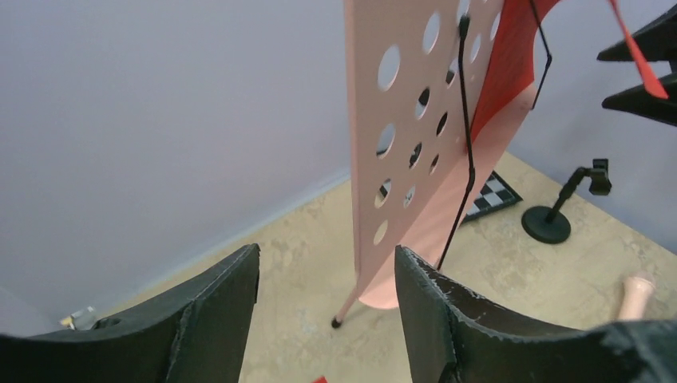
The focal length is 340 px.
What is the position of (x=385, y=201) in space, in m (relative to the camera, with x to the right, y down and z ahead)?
(0.027, 0.005, 0.229)

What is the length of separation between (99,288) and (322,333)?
19.03 inches

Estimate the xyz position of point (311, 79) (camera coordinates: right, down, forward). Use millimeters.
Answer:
(-69, -247, 736)

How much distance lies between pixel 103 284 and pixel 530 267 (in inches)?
36.42

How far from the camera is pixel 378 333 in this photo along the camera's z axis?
2.204 ft

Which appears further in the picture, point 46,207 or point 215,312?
point 46,207

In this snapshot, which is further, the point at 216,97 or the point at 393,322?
the point at 393,322

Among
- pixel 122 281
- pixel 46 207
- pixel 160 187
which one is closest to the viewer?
pixel 46 207

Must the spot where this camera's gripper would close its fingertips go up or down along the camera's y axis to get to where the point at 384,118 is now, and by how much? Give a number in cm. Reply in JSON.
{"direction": "up", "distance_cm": 6.3}

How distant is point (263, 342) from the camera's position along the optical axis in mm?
665

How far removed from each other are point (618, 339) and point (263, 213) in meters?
0.870

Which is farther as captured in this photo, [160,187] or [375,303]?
[160,187]

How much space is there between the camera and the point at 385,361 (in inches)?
25.12

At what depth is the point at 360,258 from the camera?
0.795ft

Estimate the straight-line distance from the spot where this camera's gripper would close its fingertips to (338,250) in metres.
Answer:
0.663

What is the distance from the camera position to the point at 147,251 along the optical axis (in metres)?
0.737

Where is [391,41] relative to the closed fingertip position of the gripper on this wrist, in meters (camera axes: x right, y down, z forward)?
(0.029, -0.092, 0.002)

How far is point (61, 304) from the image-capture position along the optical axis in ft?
2.250

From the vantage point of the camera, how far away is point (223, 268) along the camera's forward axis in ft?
0.367

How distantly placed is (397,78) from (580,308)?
75.3cm

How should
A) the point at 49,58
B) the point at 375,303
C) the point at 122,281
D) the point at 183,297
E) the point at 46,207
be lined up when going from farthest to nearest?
the point at 122,281, the point at 46,207, the point at 49,58, the point at 375,303, the point at 183,297

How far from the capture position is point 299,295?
730 mm

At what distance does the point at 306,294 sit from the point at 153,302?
675mm

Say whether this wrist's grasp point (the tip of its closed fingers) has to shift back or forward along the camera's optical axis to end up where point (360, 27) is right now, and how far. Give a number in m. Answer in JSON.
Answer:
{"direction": "back", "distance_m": 0.021}

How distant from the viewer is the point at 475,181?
355mm

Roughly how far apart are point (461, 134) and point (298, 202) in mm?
621

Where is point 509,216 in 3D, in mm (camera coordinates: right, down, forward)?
(416, 56, 856)
